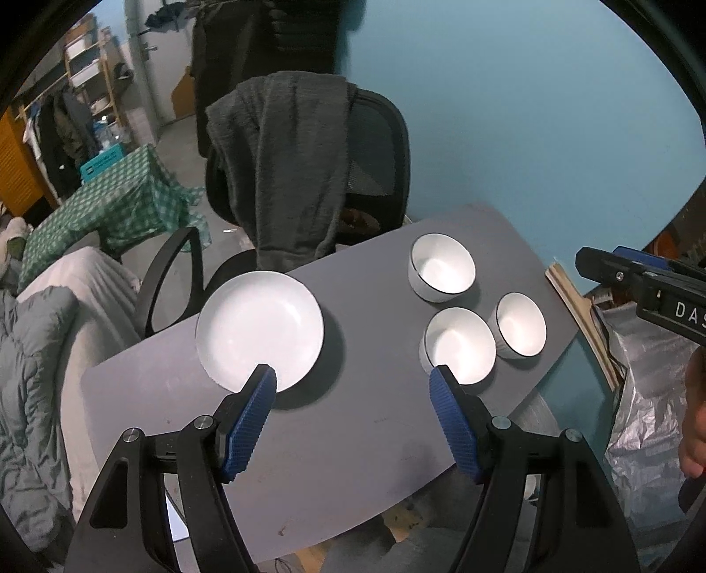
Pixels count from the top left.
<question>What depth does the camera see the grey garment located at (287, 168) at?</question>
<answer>It's 0.469 m away.</answer>
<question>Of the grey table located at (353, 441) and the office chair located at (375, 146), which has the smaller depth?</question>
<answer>The grey table is closer.</answer>
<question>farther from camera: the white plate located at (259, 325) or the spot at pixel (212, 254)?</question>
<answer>Looks like the spot at pixel (212, 254).</answer>
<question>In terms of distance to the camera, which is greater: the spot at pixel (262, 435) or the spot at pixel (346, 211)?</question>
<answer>That's the spot at pixel (346, 211).</answer>
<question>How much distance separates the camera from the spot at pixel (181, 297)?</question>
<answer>It's about 1.051 m away.</answer>
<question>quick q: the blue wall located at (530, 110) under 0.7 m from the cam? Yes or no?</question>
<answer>Yes.</answer>
